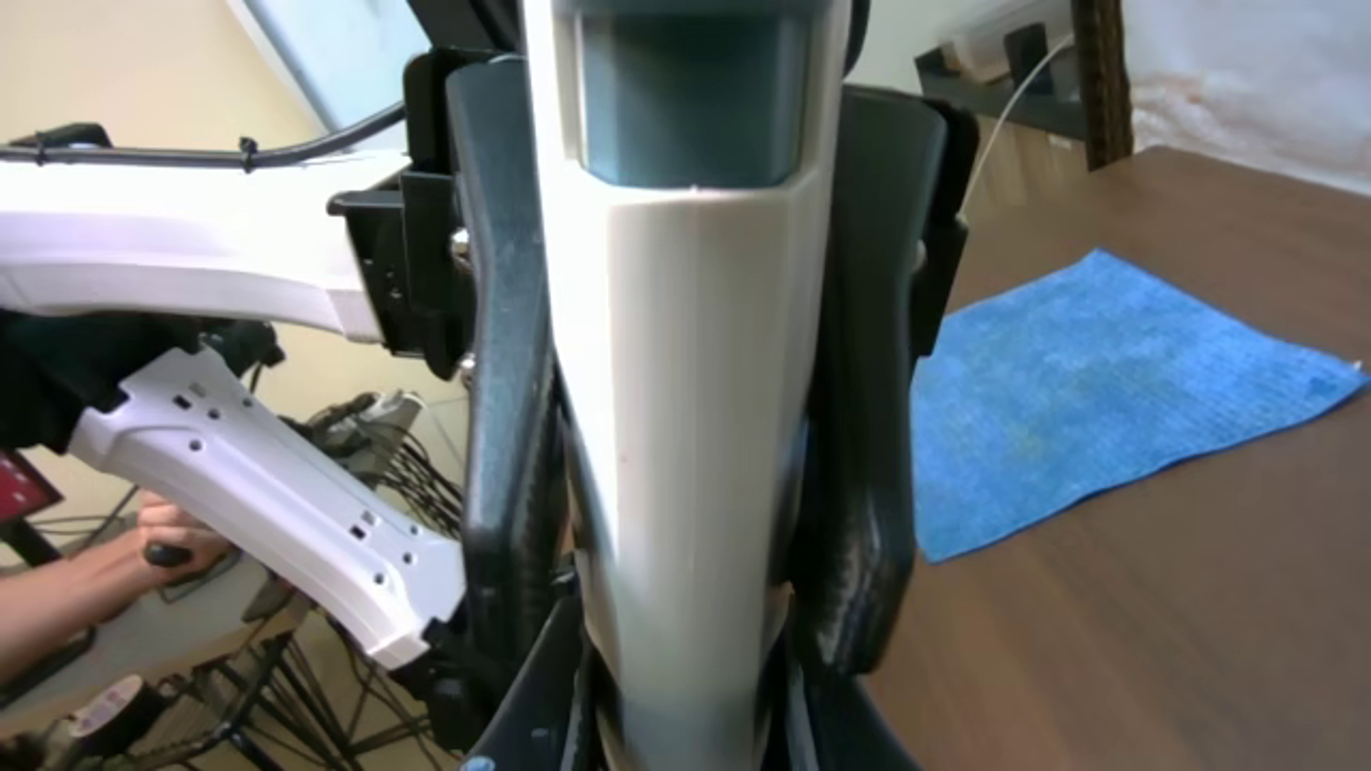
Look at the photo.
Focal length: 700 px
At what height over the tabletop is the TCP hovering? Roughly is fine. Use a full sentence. The fingertips are 325 millimeters off the tabletop.
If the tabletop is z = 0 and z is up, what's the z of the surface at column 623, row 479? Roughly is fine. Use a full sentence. Relative to the tabletop, the height of the surface at column 623, row 479 is 361 millimeters.
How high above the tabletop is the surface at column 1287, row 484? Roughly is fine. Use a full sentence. The surface at column 1287, row 484 is 0 millimeters above the tabletop.
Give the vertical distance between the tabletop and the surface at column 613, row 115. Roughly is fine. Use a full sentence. Measured up from the tabletop, the surface at column 613, row 115 is at 390 millimeters.
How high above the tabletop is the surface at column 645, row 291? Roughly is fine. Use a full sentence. Relative to the tabletop, the height of the surface at column 645, row 291 is 377 millimeters.
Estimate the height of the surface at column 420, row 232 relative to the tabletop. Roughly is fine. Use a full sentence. Relative to the tabletop, the height of the surface at column 420, row 232 is 363 millimeters.
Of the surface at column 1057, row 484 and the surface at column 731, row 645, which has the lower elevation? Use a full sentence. Of the surface at column 1057, row 484 and the surface at column 731, row 645, the surface at column 1057, row 484 is lower.
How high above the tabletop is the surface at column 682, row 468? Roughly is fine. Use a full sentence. Measured up from the tabletop, the surface at column 682, row 468 is at 361 millimeters.
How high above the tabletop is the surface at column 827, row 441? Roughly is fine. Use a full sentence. Relative to the tabletop, the height of the surface at column 827, row 441 is 350 millimeters.
